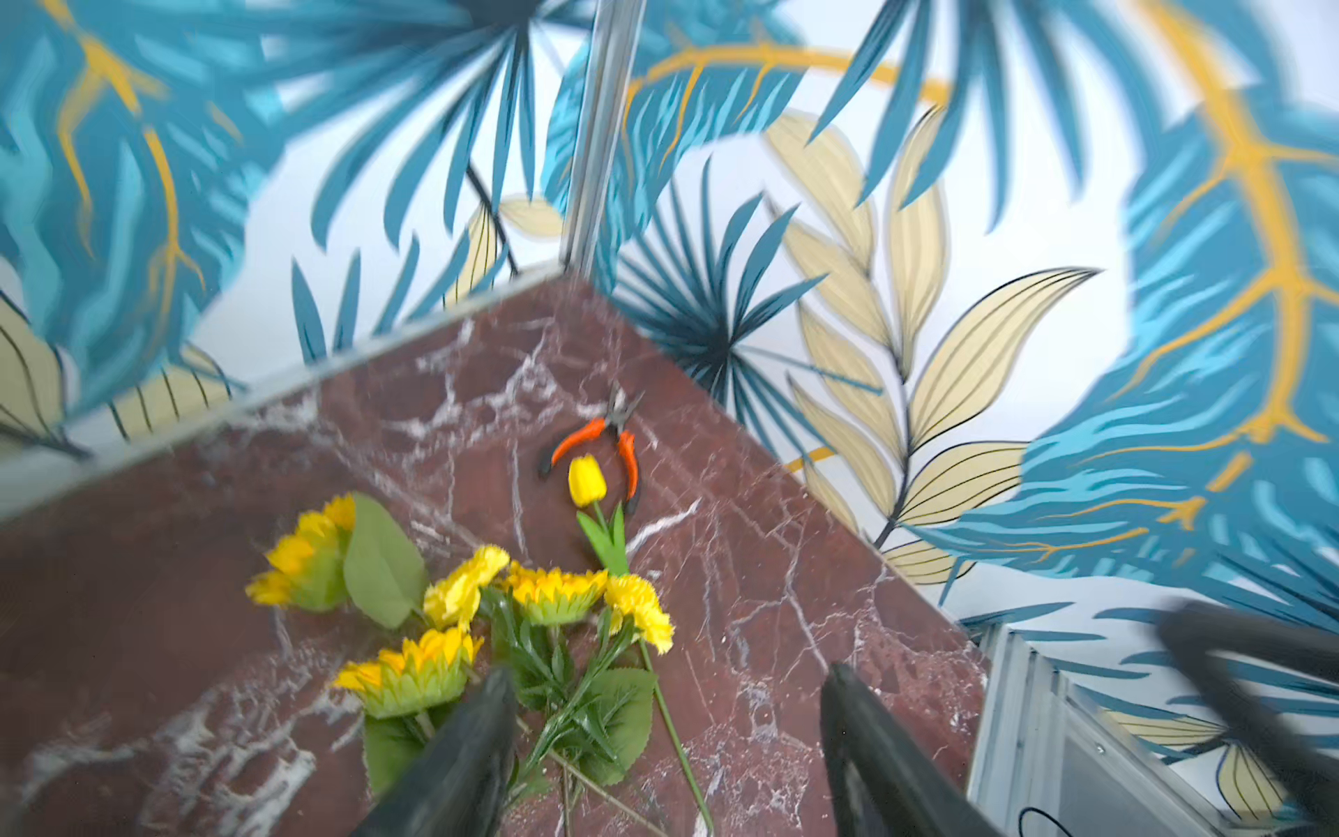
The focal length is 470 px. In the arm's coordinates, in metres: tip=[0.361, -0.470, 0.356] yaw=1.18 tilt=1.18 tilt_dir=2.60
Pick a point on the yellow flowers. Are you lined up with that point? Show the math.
Yellow flowers: pixel (558, 591)
Where the gripper would land if lowered vertically: (510, 786)
Error right in the image ≈ 0.008 m
Error up in the image ≈ 0.114 m
Image right, in the arm's axes = (cos(yaw), sin(yaw)) = (cos(1.18), sin(1.18)) = (0.381, 0.925)
Image up, in the arm's axes = (-sin(yaw), cos(yaw)) = (-0.925, 0.381)
Move = error right × image right + error up × image up = 0.008 × (0.381, 0.925) + 0.114 × (-0.925, 0.381) = (-0.102, 0.051) m
Target = tip + move = (0.361, -0.470) + (-0.102, 0.051) = (0.259, -0.419) m
Length of the move = √((-0.102)² + 0.051²) = 0.114 m
Lined up (within 0.02 m)? 0.114 ≥ 0.02, so no
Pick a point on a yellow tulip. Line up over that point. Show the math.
Yellow tulip: pixel (585, 480)
Where the gripper would land if lowered vertically: (510, 786)
Error right in the image ≈ 0.022 m
Error up in the image ≈ 0.228 m
Image right, in the arm's axes = (cos(yaw), sin(yaw)) = (cos(1.18), sin(1.18)) = (0.381, 0.925)
Image up, in the arm's axes = (-sin(yaw), cos(yaw)) = (-0.925, 0.381)
Move = error right × image right + error up × image up = 0.022 × (0.381, 0.925) + 0.228 × (-0.925, 0.381) = (-0.203, 0.107) m
Target = tip + move = (0.361, -0.470) + (-0.203, 0.107) = (0.158, -0.363) m
Length of the move = √((-0.203)² + 0.107²) = 0.229 m
Lined up before the move (within 0.02 m)? 0.229 ≥ 0.02, so no
